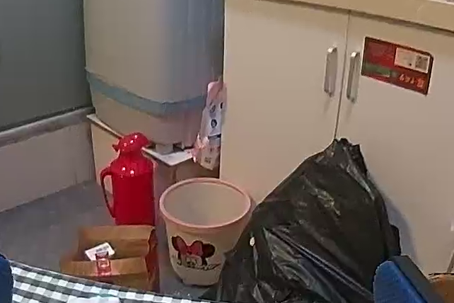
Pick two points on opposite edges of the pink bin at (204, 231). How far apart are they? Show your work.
Real size ≈ 28.5 cm
Edge pixels: (172, 271), (218, 178)
Size in pixels = √((218 − 172)² + (271 − 178)²) = 104 px
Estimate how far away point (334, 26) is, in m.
0.838
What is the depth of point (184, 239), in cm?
107.0
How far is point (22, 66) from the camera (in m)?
1.357
